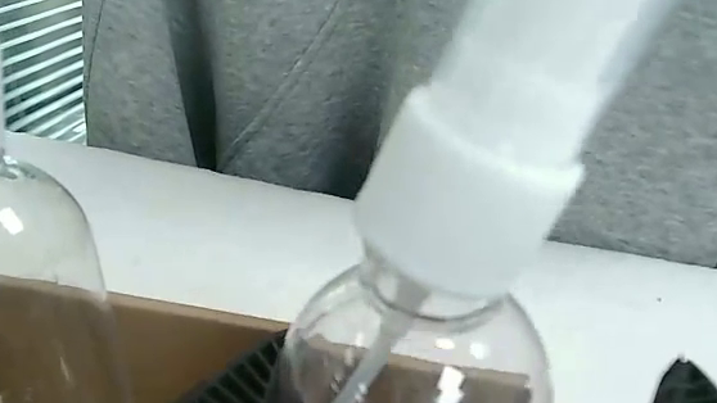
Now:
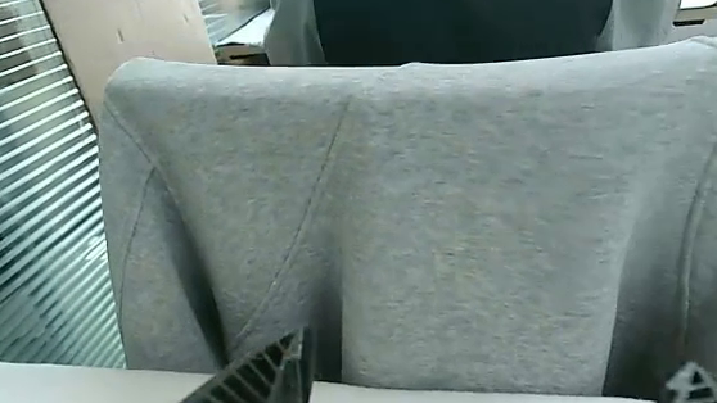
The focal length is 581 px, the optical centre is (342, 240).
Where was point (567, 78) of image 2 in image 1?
out of view
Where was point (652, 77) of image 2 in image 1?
out of view
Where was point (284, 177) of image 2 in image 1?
out of view
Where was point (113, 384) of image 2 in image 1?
[66, 171]
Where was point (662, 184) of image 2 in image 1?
out of view
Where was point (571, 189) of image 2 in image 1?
out of view
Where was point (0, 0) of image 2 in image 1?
out of view
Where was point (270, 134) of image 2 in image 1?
out of view
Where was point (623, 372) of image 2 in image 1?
out of view
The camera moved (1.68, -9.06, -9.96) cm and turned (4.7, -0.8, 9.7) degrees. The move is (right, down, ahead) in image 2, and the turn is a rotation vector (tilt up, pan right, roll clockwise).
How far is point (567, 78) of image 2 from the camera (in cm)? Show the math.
Same point in image 1: out of view, so can't triangulate
Depth ≈ 29.2 cm
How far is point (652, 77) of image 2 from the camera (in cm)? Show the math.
Same point in image 1: out of view, so can't triangulate
Depth ≈ 28.7 cm
